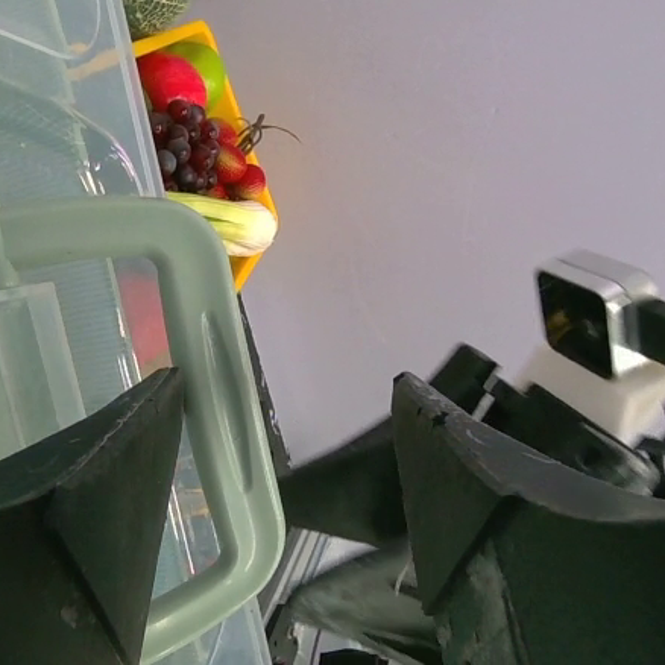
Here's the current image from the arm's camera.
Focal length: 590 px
Q1. How far would my fingertips travel in a straight line to get to the pale green handle seen at column 216, row 377 (m)?
A1. 0.018 m.

